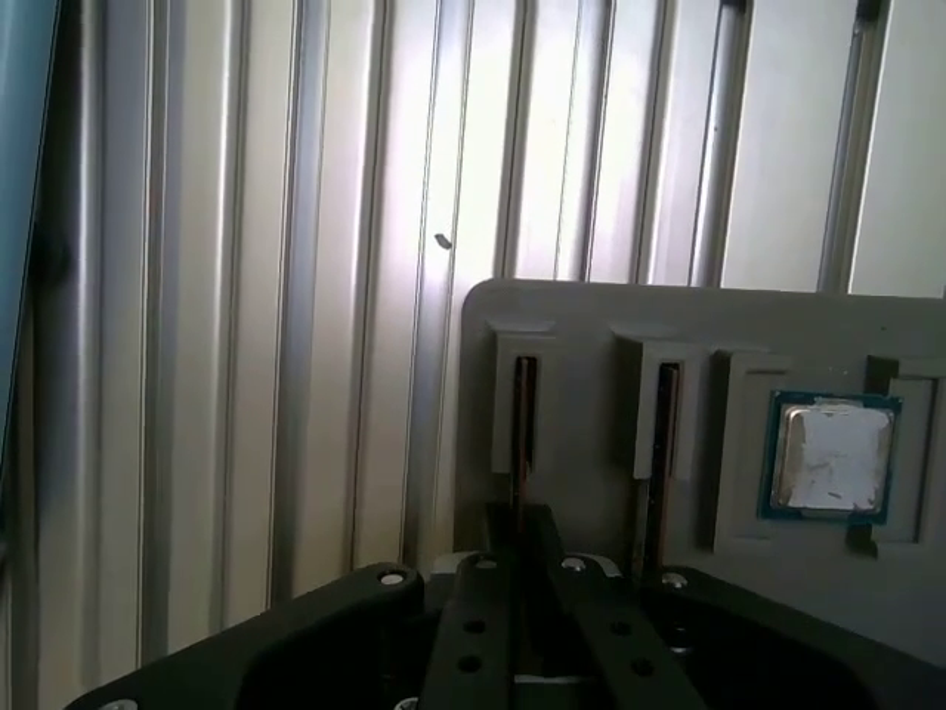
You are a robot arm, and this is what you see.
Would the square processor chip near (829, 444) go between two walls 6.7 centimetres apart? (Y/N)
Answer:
Y
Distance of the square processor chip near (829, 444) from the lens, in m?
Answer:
0.158
